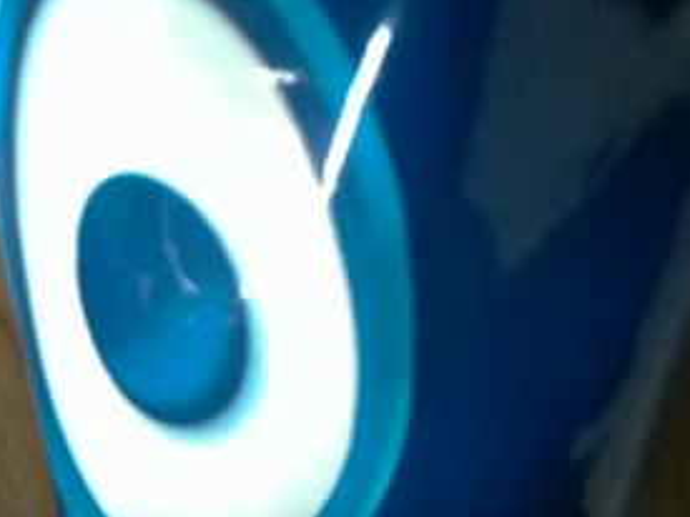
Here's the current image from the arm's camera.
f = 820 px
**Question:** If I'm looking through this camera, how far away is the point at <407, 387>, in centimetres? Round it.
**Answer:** 4 cm

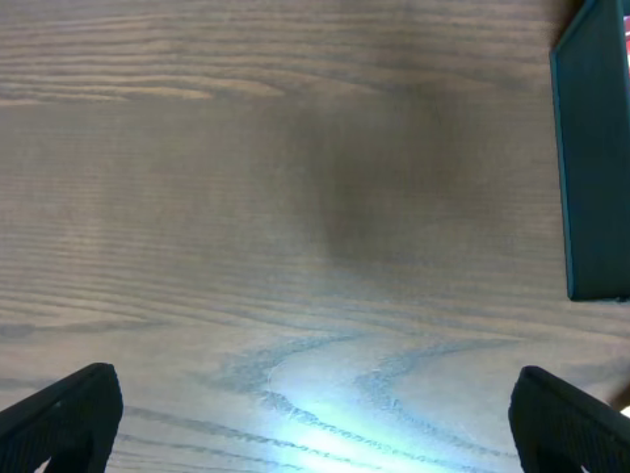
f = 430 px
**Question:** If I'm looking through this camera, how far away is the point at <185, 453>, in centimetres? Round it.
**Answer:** 30 cm

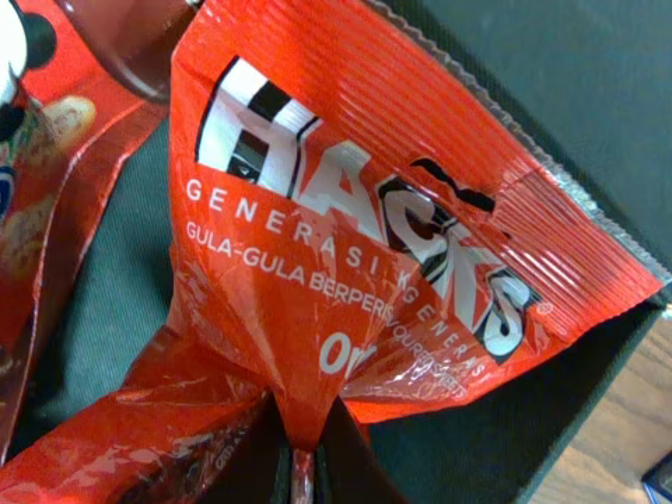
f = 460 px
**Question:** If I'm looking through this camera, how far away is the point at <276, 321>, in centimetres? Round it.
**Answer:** 8 cm

